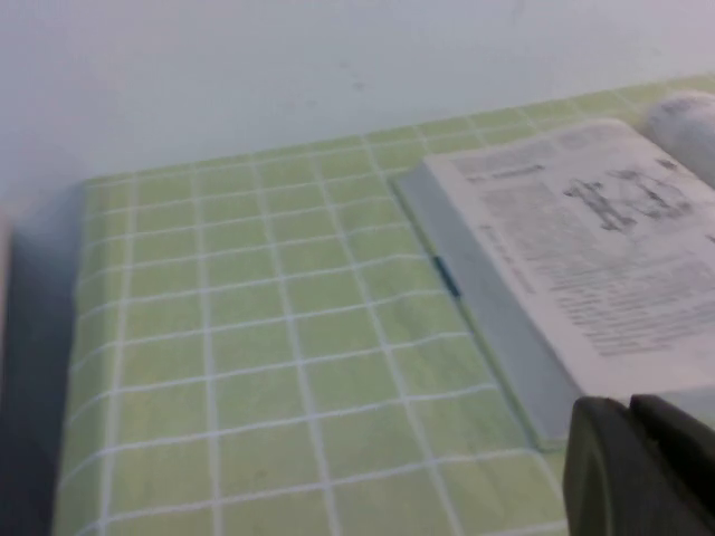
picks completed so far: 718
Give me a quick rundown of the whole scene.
A green surface with pale grid lines fills most of the view. On the right lies a flat, pale item with a dark design on top, and a whitish rounded object sits behind it at the edge. A dark gripper part shows at the bottom right, and the image is a bit blurry.
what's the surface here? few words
Green surface with a pale grid
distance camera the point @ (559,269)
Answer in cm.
About 39.8 cm
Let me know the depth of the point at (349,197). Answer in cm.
About 51.0 cm
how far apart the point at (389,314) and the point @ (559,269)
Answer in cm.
About 10.3 cm
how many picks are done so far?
718 picks are done so far.
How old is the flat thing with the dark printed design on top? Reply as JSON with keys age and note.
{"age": null, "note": "can't tell its age from the photo"}
